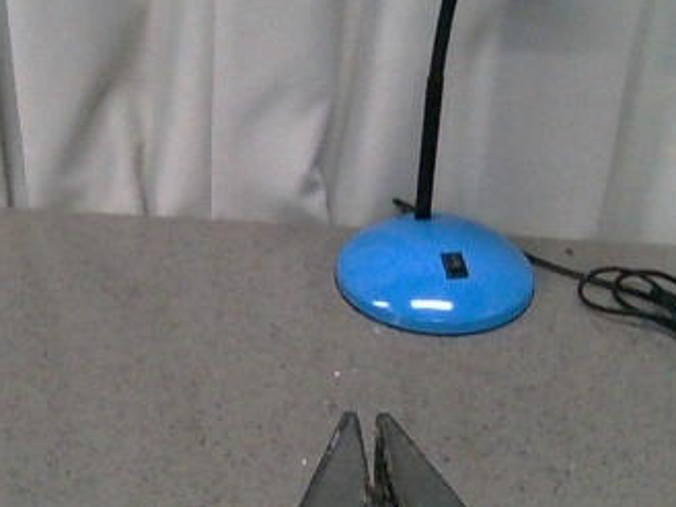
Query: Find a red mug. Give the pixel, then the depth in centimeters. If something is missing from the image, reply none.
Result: none
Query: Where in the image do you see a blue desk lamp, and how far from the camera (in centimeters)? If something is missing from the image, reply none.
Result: (442, 274), 55.5 centimeters
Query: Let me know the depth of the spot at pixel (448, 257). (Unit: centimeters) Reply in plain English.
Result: 55.8 centimeters or so.
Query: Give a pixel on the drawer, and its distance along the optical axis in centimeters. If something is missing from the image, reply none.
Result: none
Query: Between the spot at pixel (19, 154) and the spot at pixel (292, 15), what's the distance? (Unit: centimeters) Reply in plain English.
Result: About 26.3 centimeters, straight-line.
